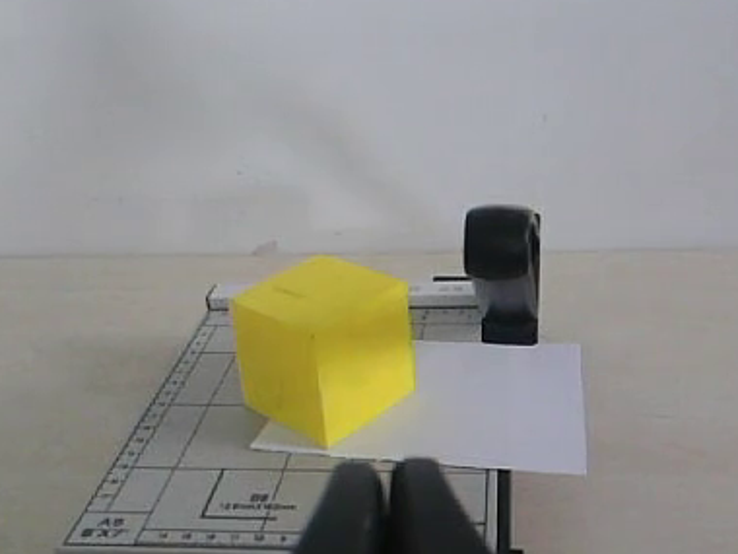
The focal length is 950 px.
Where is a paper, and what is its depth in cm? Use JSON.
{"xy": [490, 405], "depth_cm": 45.0}
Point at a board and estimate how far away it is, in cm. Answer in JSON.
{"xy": [191, 521], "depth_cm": 39.4}
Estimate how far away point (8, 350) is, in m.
0.62
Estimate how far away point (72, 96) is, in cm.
69.3
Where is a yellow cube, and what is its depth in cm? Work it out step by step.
Position in the image: (321, 331)
Opposite edges: (237, 359), (410, 343)
Size in pixels = √((410 - 237)² + (359 - 343)²) = 174 px
Real size ≈ 8.2 cm
Depth = focal length × real size / size in pixels = 950 × 8.2 / 174 = 44.8 cm
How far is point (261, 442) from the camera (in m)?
0.44
